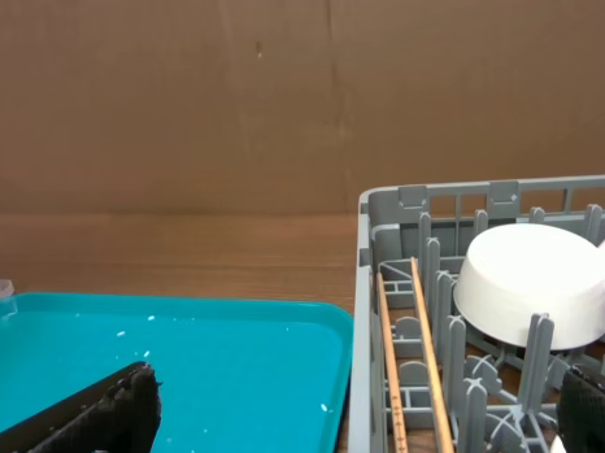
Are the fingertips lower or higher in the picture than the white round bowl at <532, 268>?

lower

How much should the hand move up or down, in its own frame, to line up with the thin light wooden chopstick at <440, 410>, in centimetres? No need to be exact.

down 14 cm

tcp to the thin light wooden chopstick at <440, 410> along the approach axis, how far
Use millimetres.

121 mm

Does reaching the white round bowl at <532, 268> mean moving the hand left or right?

right

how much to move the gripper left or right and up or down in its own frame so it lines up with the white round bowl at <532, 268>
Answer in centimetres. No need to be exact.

right 12 cm, down 8 cm

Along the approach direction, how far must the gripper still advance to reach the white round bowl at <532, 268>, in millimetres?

188 mm

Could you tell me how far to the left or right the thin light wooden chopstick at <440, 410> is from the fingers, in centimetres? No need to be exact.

right 5 cm

